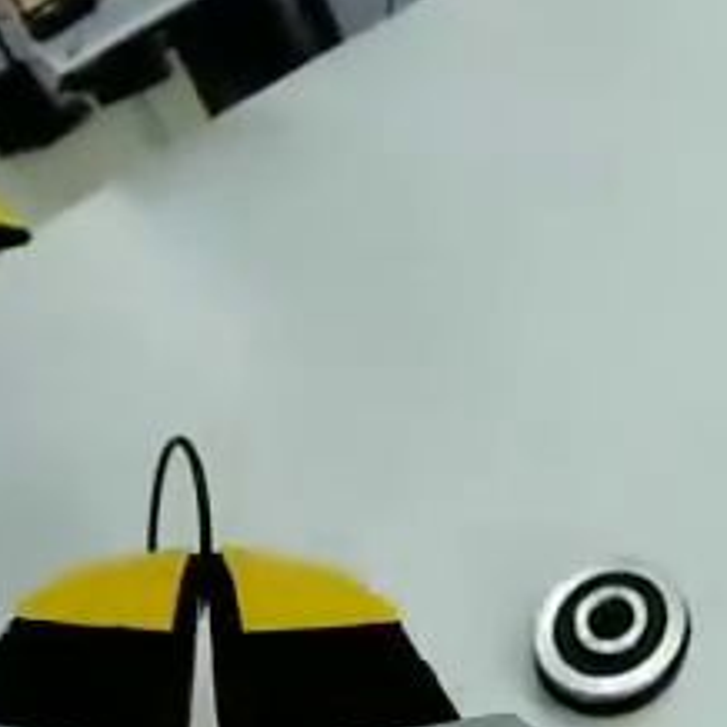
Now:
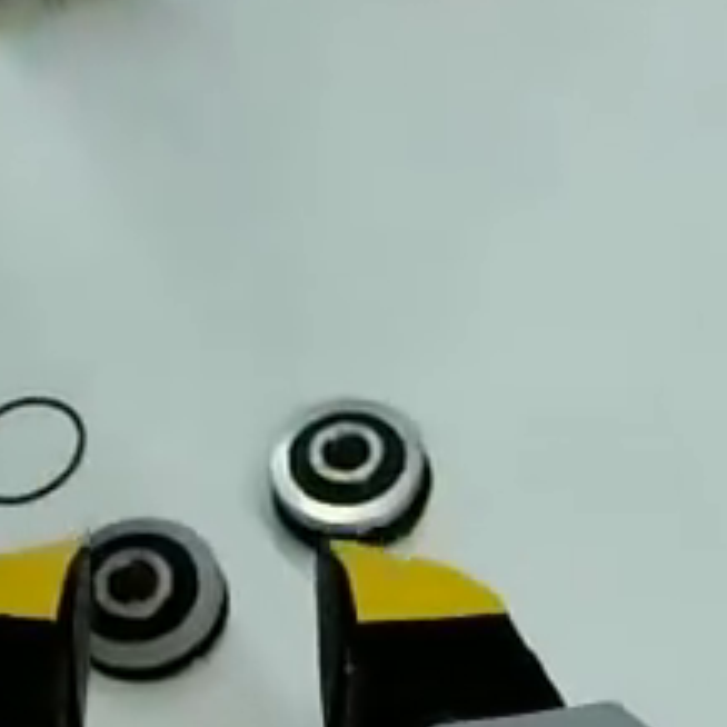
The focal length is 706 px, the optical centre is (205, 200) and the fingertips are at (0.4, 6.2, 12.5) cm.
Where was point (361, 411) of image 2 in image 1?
[621, 570]
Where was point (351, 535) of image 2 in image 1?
[622, 697]
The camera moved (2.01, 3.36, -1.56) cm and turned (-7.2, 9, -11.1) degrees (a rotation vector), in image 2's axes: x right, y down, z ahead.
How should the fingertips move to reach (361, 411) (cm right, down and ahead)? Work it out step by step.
In image 1: (621, 570)
Lens distortion: too large to triangulate
Estimated depth ~ 18.6 cm
Right of the camera ~ 4.3 cm
Down from the camera ~ 5.8 cm
From the fingertips = (right, down, depth) - fingertips = (4.3, 5.8, 18.6) - (0.4, 6.2, 12.5) = (3.9, -0.4, 6.1) cm
Between the fingers? no
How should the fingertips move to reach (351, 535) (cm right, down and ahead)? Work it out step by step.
In image 1: (622, 697)
Lens distortion: too large to triangulate
Estimated depth ~ 16.4 cm
Right of the camera ~ 3.8 cm
Down from the camera ~ 8.6 cm
From the fingertips = (right, down, depth) - fingertips = (3.8, 8.6, 16.4) - (0.4, 6.2, 12.5) = (3.4, 2.4, 3.9) cm
Between the fingers? no
